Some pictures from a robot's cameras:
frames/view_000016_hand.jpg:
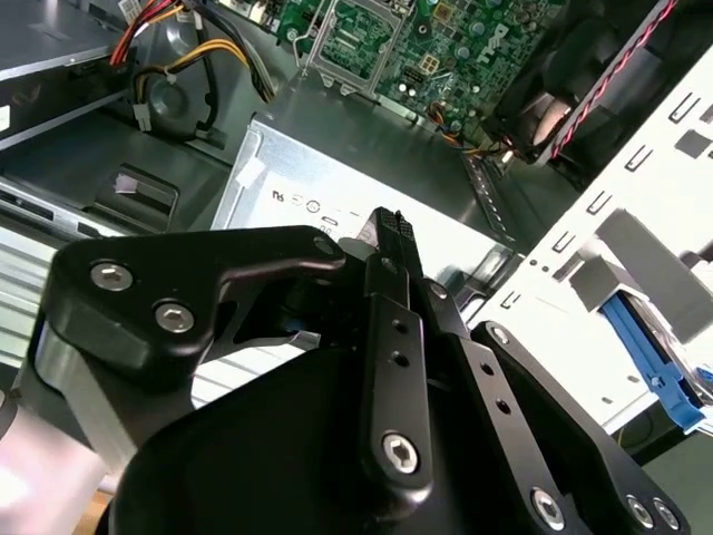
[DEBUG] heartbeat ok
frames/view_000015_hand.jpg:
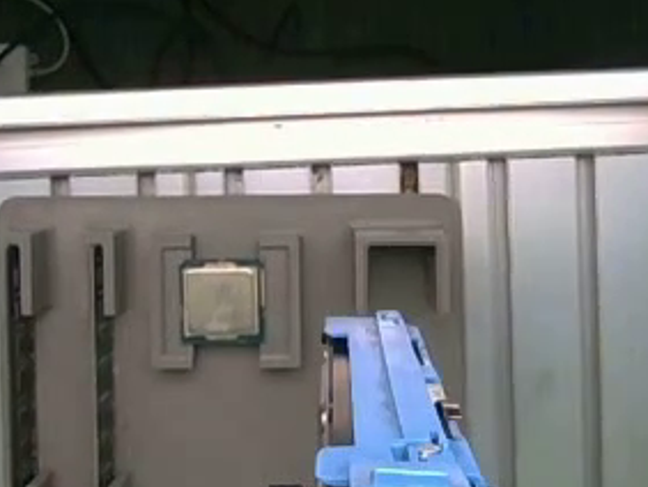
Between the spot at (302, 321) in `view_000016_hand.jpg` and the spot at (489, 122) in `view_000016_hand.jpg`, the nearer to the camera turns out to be the spot at (302, 321) in `view_000016_hand.jpg`.
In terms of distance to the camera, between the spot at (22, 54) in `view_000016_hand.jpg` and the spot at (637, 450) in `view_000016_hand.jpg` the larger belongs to the spot at (637, 450) in `view_000016_hand.jpg`.
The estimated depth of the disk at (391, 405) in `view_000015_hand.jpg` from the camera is 170mm.
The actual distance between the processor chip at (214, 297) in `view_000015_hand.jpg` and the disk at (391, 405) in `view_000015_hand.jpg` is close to 238mm.
